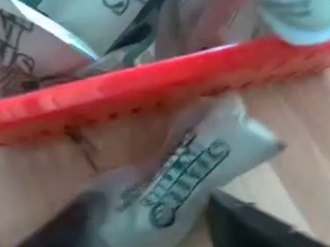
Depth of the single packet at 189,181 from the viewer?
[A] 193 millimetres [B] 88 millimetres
[B]
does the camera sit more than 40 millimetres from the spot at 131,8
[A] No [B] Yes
[B]
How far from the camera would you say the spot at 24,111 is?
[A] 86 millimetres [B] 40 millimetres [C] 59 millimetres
[C]
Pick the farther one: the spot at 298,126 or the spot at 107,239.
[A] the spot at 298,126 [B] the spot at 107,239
[A]
